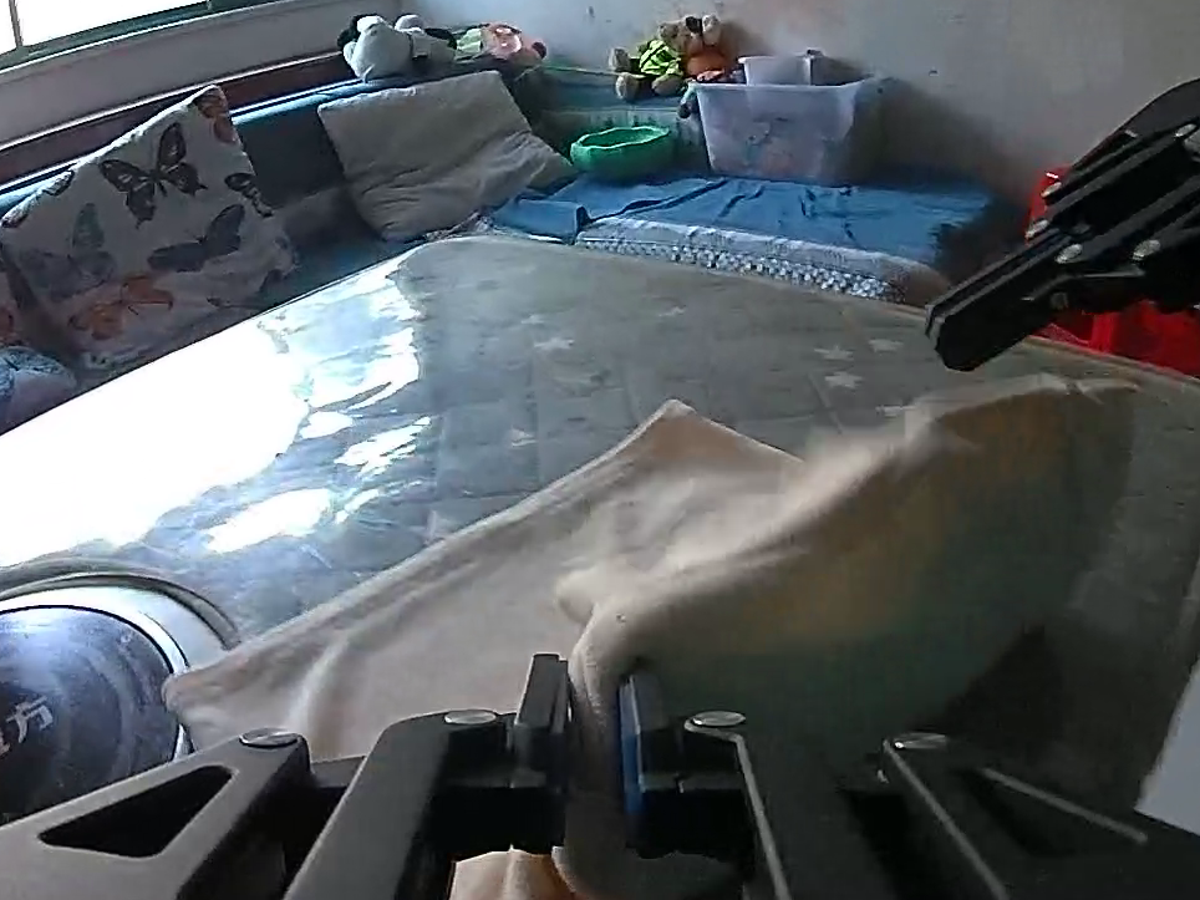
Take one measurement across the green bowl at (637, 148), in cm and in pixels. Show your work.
Real span ≈ 25.9 cm
Opposite edges: (571, 161), (675, 146)
Span in pixels = √((675 - 571)² + (161 - 146)²) = 105 px
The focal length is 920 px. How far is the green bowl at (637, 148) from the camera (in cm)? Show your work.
Depth = focal length × real span / span in pixels = 920 × 25.9 / 105 = 226.9 cm
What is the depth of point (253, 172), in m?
1.914
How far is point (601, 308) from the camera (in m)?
0.639
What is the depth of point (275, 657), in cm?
32.7
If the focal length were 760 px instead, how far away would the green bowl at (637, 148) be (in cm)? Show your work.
Depth = focal length × real span / span in pixels = 760 × 25.9 / 105 = 187.5 cm
